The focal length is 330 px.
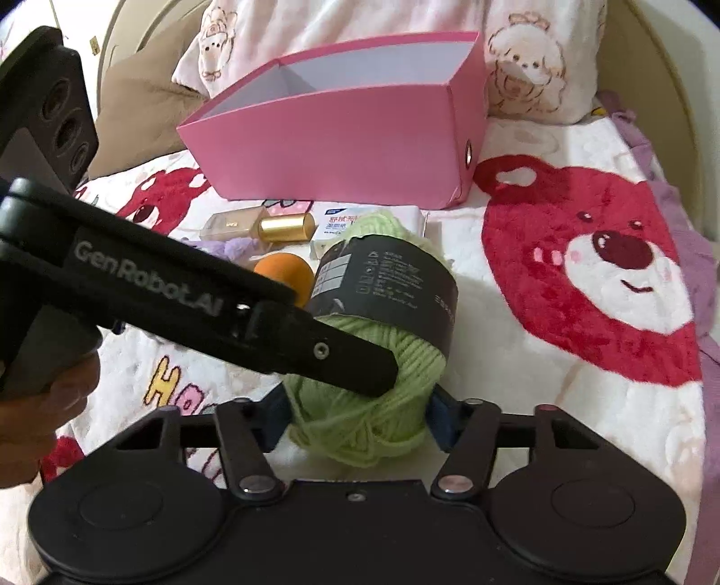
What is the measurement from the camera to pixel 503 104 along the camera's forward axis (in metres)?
0.319

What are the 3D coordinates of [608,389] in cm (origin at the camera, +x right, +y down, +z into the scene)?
(13.7, 4.1, 14.2)

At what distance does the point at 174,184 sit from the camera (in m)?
0.440

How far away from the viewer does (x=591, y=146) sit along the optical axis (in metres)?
0.258

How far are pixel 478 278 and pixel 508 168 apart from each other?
139 millimetres

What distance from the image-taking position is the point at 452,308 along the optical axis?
0.453ft

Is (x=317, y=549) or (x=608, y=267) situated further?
(x=608, y=267)

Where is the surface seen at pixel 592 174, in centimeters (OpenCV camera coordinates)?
(21.6, -12.6, 23.2)

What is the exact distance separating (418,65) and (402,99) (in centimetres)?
21.0

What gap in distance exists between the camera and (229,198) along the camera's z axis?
360 mm

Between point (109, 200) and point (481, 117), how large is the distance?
0.678 m

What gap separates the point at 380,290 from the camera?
0.122 meters

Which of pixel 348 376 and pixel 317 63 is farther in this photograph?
pixel 317 63

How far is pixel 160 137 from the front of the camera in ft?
1.695

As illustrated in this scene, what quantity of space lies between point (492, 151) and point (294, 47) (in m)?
0.331

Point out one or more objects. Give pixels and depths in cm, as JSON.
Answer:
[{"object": "pink box", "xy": [341, 134], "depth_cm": 22.9}]

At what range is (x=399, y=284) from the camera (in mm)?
125

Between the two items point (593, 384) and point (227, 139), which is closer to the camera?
point (593, 384)
